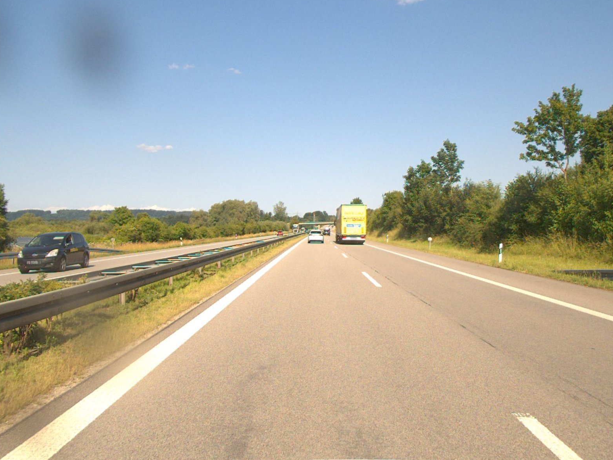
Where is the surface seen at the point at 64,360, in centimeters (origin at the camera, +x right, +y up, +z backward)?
(-275, -141, -728)

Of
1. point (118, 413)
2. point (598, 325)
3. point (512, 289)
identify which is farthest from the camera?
point (512, 289)

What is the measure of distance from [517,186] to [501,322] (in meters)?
31.5

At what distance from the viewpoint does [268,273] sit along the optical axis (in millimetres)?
21814

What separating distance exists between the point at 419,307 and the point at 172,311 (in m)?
4.79

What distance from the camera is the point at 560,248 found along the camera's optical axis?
30090 millimetres

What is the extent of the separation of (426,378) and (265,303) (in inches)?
276

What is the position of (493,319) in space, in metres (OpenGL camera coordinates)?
(3.27, -1.49, -10.93)

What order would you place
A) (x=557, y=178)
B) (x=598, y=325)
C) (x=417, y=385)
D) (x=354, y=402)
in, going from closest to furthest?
(x=354, y=402) < (x=417, y=385) < (x=598, y=325) < (x=557, y=178)

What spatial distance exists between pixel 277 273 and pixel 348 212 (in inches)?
1690

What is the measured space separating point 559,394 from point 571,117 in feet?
97.4

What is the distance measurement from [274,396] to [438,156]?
55229 mm

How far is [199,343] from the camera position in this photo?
8.52m

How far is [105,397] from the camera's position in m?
5.80

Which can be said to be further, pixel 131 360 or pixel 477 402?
pixel 131 360

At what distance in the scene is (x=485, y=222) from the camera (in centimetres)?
4887

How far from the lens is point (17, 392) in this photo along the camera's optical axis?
5887mm

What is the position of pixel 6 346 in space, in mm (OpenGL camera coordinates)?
(-3553, -1317, -7610)

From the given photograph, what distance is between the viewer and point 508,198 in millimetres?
42368

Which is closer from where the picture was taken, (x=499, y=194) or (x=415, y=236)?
(x=499, y=194)

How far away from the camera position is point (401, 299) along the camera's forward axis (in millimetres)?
13904

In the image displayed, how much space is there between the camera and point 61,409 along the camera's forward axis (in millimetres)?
5455
